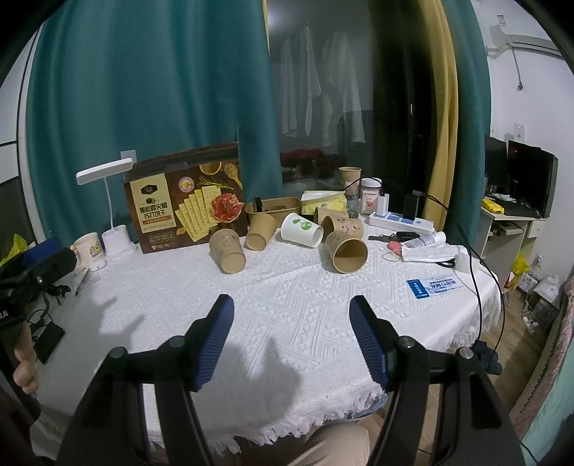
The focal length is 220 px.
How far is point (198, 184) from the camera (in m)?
0.531
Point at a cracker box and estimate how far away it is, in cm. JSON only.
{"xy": [182, 196], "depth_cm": 53.0}
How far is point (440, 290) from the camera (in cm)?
34.9
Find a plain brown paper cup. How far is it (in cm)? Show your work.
Location: (264, 225)
Opposite edges: (249, 228), (272, 235)
Size in the image = sqrt((272 - 249)**2 + (235 - 228)**2) = 24 px
Real size ~ 6.0 cm
Distance = focal length * real size / size in the image = 220 * 6.0 / 24 = 55.0 cm
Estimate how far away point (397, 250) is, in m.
0.476
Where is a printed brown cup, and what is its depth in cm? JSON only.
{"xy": [353, 227], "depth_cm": 51.5}
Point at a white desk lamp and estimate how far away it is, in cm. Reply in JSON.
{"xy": [118, 245], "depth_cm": 54.1}
